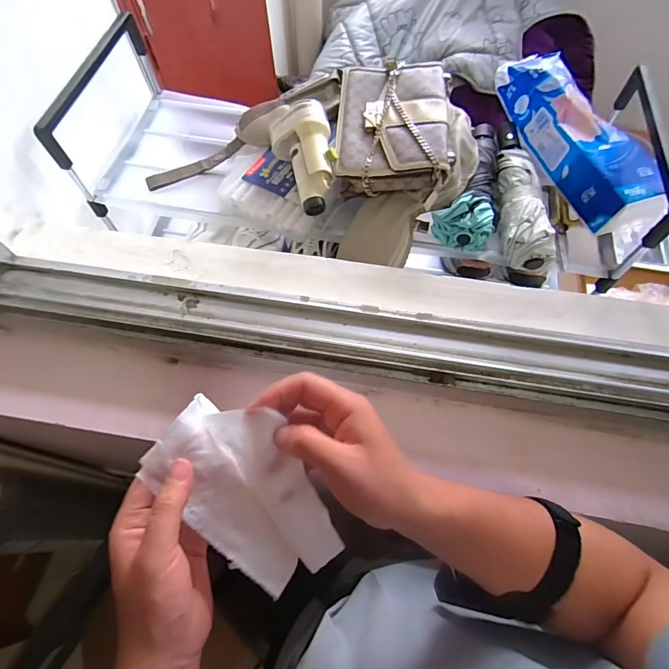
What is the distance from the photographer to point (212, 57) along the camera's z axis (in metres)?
0.986

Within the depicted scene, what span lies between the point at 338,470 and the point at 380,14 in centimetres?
166.7

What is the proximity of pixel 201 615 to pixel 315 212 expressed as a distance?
18.93 inches

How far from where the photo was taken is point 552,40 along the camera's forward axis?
4.861 ft

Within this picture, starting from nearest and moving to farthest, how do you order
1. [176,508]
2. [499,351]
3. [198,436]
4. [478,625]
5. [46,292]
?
[176,508]
[198,436]
[478,625]
[499,351]
[46,292]

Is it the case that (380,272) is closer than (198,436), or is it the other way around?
(198,436)

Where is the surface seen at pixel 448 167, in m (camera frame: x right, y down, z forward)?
(0.152, -0.222, 0.535)

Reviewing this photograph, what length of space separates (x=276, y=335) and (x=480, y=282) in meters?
0.282

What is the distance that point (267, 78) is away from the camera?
1.339 meters

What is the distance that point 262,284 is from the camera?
0.524 m

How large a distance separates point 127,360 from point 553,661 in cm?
49.5

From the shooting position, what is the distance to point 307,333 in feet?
1.503

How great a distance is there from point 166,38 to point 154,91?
0.162 m

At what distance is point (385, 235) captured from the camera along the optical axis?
1.946 feet

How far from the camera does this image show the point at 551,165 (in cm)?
61.8

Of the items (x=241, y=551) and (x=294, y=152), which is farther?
(x=294, y=152)

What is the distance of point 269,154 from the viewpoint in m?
0.634

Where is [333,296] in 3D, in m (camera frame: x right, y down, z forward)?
(-0.001, -0.050, 0.522)

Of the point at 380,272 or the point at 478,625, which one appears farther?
the point at 380,272

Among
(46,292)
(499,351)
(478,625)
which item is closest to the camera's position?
(478,625)

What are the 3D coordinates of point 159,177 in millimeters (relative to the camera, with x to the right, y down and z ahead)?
(-290, -259, 664)

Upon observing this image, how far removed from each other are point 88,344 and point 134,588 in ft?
1.116

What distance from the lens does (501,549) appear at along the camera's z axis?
0.923 feet
